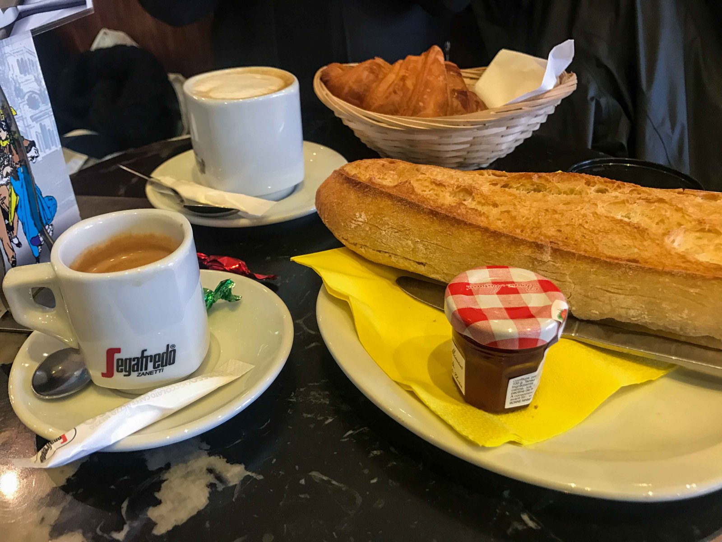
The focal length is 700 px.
From the viewpoint, the croissant at (404, 86) is farther than the jam jar at (502, 333) by approximately 22.7 cm.
Looking at the yellow paper napkin at (430, 358) and the bread basket at (450, 132), the camera sits closer to the yellow paper napkin.
The distance from the camera to the sugar packet at (130, 418) comes out to 26.7 cm.
In this image, the depth of the spot at (104, 324) is roughly 27.9 cm.
The distance separating the sugar packet at (130, 418) and the croissant at (404, 86) is roughly 30.9 cm.
From the spot at (712, 63) to the yellow paper napkin at (430, 358) it is 53.9 cm.
